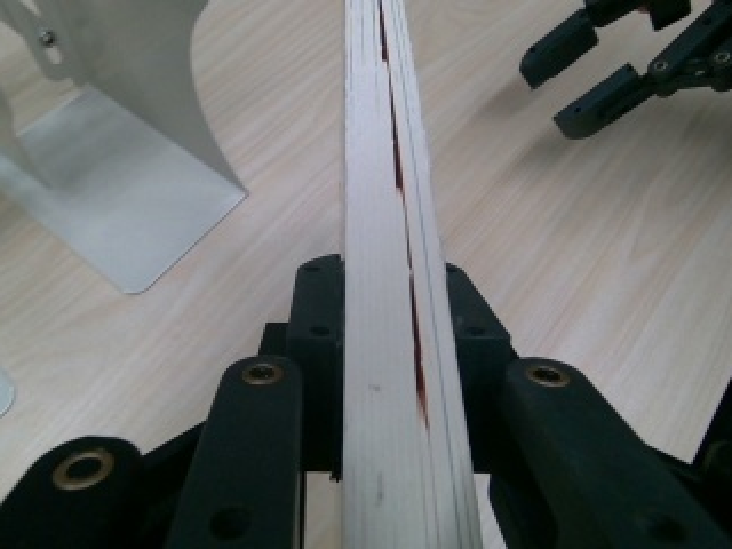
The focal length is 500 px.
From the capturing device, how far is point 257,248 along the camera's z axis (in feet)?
0.853

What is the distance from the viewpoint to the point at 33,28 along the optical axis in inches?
10.41

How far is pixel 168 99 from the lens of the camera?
25.6cm

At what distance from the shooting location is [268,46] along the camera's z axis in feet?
1.101

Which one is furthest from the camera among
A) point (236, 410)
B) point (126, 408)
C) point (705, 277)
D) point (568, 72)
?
point (568, 72)

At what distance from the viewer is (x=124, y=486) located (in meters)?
0.056

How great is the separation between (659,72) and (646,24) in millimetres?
192

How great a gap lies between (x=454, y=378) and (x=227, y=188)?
0.229 meters

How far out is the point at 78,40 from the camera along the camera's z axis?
0.888 feet

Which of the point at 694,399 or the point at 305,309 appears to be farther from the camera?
the point at 694,399

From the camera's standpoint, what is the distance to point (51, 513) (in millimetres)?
51

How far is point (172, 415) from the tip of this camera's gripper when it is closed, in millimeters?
146

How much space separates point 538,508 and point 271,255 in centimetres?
20.8

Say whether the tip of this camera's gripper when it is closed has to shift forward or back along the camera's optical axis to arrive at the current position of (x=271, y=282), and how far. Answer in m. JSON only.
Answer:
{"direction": "forward", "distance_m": 0.137}

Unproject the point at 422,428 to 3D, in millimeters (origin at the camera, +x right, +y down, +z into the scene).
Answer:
(8, 22, 70)

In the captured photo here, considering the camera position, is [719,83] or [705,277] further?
[705,277]

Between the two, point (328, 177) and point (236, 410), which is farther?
point (328, 177)

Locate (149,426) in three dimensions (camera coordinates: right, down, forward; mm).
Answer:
(-95, 67, 212)

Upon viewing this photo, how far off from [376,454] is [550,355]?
0.658 feet

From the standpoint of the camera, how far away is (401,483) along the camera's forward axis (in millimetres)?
65

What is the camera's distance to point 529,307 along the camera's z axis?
25.8cm

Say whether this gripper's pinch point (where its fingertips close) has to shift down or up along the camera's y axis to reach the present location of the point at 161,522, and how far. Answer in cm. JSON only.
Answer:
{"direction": "down", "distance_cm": 2.5}

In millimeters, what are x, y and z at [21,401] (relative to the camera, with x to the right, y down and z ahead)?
(-154, 57, 211)

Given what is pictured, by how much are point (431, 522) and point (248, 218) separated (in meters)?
0.227

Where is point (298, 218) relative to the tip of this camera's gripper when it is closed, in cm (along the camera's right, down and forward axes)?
(-4.0, -3.8, 15.7)

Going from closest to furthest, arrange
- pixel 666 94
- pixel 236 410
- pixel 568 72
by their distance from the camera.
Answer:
pixel 236 410 → pixel 666 94 → pixel 568 72

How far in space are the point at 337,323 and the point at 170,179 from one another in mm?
226
